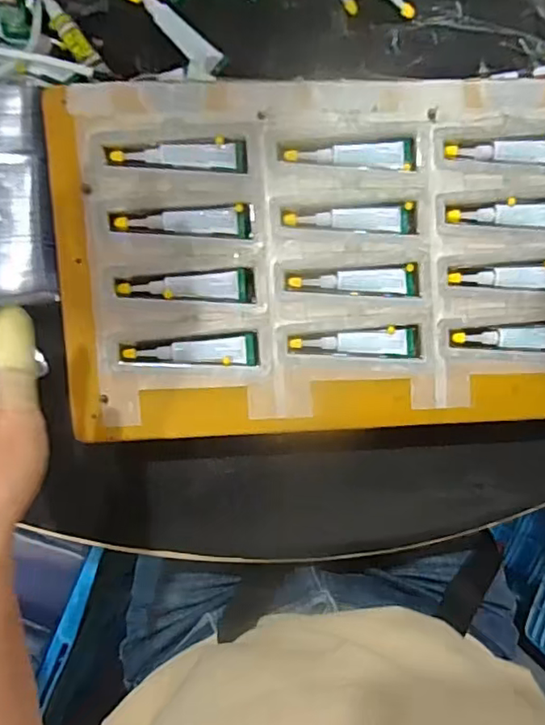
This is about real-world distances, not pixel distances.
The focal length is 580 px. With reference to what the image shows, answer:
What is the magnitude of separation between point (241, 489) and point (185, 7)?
1.107 feet

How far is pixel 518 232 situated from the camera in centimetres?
41.6

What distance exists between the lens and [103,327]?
0.405 meters

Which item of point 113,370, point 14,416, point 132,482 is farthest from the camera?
point 132,482

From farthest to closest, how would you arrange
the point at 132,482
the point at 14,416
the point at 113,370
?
1. the point at 132,482
2. the point at 113,370
3. the point at 14,416

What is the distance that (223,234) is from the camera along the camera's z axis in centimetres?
41.5

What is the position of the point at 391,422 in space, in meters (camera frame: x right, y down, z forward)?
(0.084, 0.045, 0.405)

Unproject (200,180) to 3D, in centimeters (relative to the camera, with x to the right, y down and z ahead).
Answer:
(-4.5, -11.4, 41.9)

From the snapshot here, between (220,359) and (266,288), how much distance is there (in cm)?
5.6

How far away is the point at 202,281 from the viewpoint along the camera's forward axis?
1.351ft

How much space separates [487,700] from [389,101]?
14.82 inches

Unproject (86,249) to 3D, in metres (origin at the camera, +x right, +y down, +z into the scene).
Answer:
(-0.118, -0.067, 0.408)

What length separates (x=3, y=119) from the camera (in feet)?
1.430

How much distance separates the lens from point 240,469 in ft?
1.440

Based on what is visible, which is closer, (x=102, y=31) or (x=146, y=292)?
(x=146, y=292)

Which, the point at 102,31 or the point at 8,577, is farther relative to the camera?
the point at 102,31

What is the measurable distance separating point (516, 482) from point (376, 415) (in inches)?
5.42

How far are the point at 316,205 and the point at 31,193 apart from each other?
190 millimetres

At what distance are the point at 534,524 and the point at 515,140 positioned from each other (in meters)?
0.869

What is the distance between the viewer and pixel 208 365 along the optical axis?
1.337ft

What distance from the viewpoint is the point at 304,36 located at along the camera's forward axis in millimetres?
464

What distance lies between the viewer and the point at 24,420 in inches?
11.64

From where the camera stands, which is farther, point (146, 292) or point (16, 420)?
point (146, 292)
